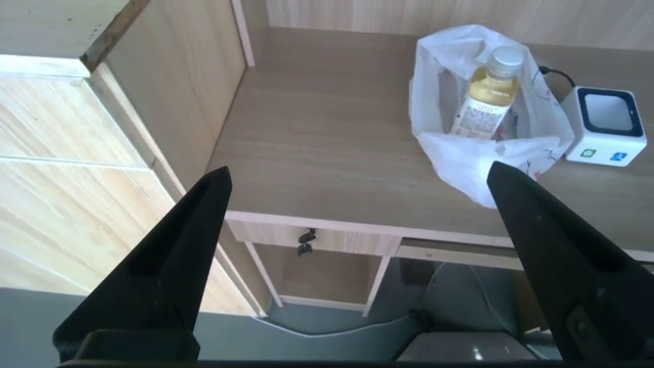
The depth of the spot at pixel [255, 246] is 28in.
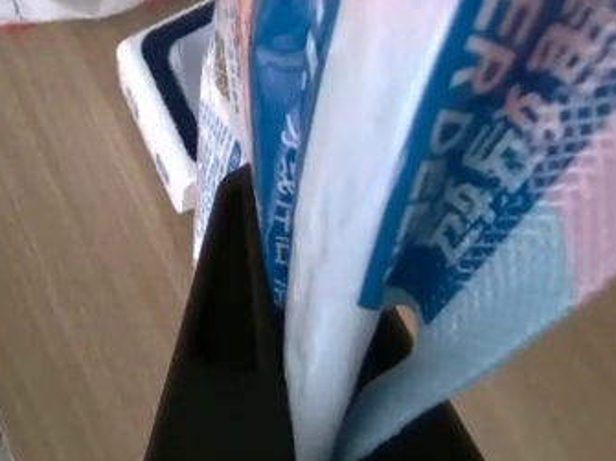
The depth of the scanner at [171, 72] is 13in.
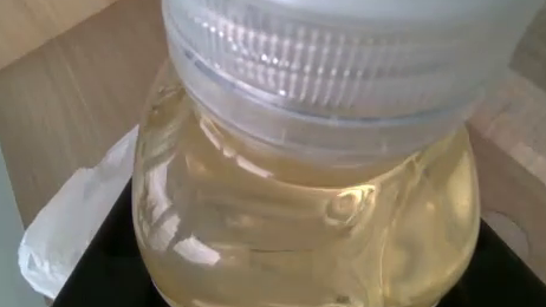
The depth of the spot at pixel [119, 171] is 15in.
